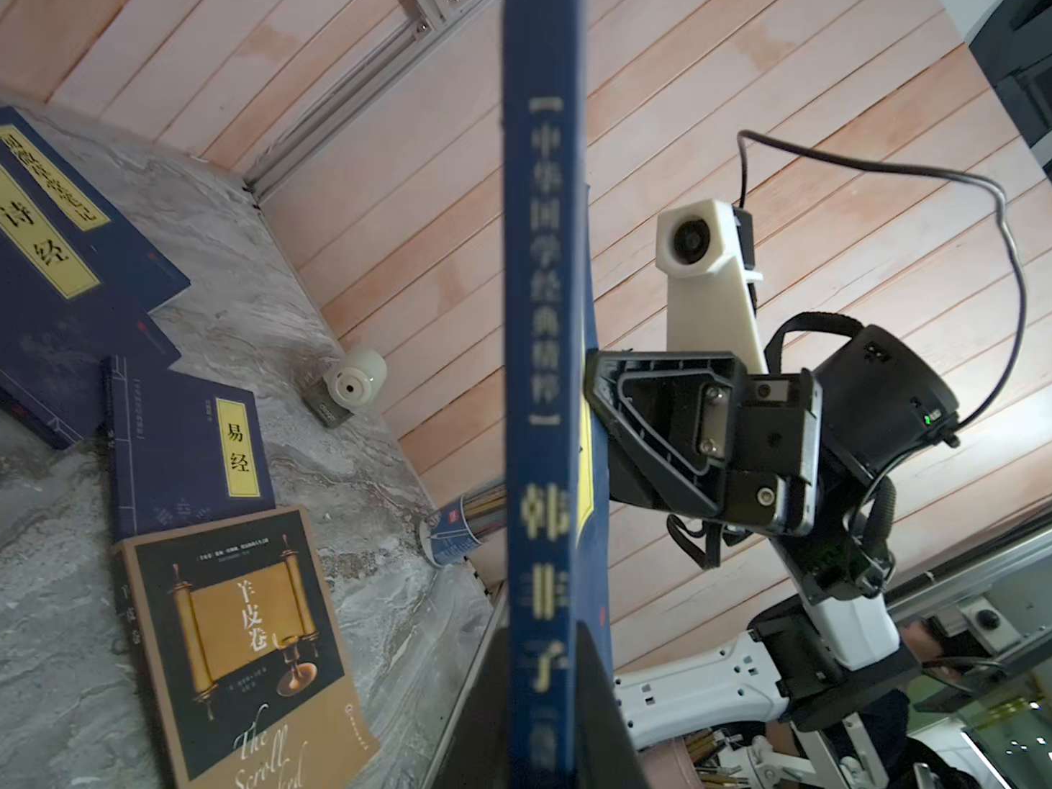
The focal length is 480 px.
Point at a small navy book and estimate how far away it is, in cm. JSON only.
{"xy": [190, 471], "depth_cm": 38.8}
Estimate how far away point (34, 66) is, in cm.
46.2
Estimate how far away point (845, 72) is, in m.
0.652
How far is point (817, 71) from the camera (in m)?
0.658
